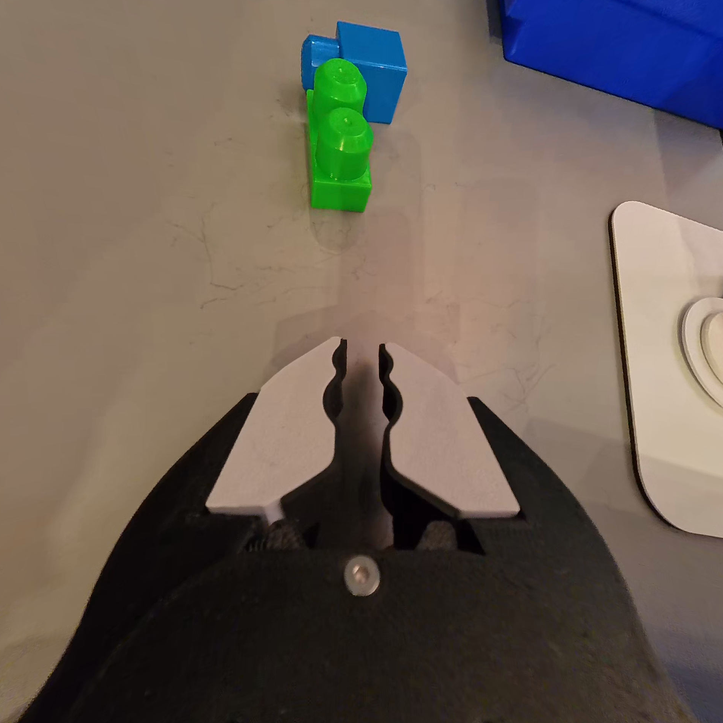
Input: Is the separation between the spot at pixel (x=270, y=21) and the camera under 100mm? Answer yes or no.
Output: No
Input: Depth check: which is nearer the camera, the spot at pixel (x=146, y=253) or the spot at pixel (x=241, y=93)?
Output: The spot at pixel (x=146, y=253)
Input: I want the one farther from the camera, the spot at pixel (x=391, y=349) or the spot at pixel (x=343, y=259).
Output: The spot at pixel (x=343, y=259)
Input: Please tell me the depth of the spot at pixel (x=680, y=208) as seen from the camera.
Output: 247mm
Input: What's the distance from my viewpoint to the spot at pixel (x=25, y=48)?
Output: 161mm
